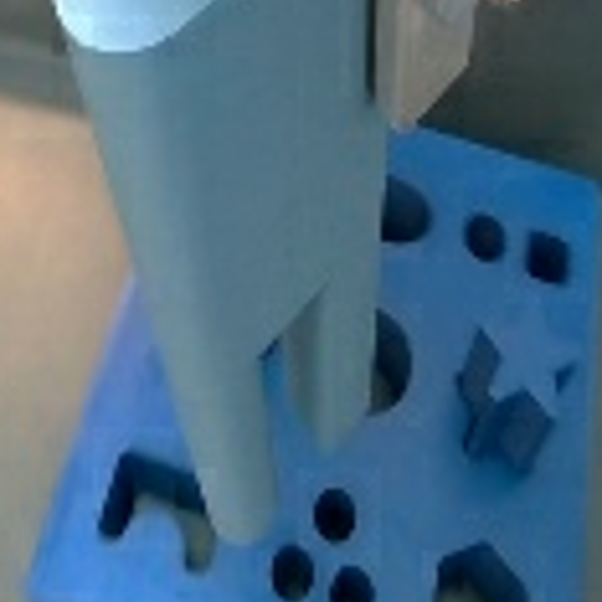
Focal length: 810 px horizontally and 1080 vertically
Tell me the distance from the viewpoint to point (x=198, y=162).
Approximately 13 cm
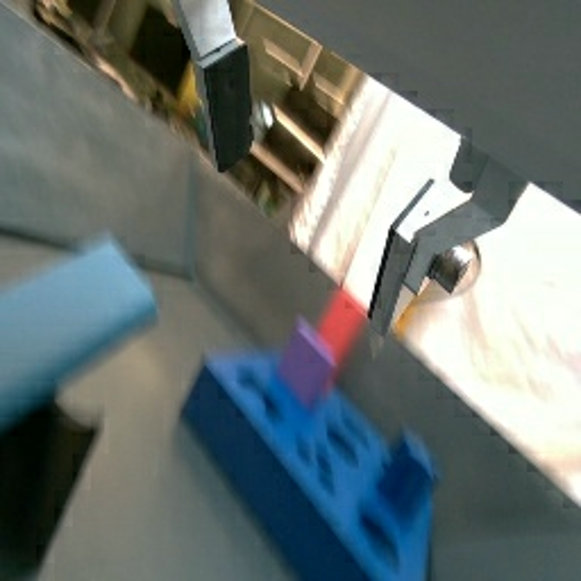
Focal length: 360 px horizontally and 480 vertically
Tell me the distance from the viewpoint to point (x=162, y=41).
Approximately 357 cm
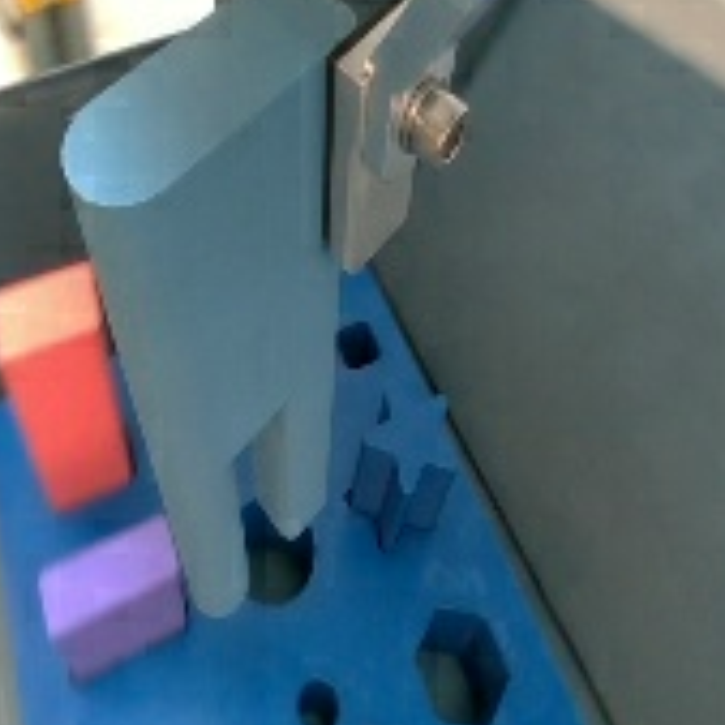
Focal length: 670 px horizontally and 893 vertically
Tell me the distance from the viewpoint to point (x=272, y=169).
Approximately 13 cm
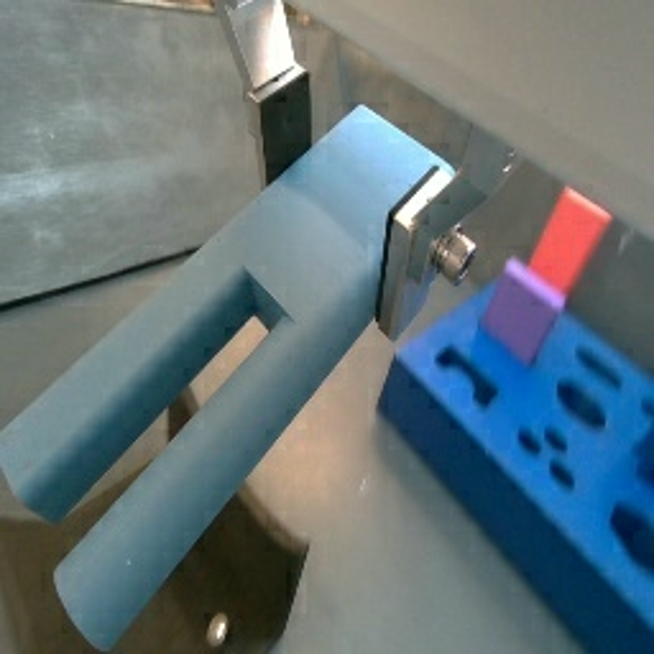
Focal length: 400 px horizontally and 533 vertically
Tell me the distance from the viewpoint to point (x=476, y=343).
Approximately 36 cm
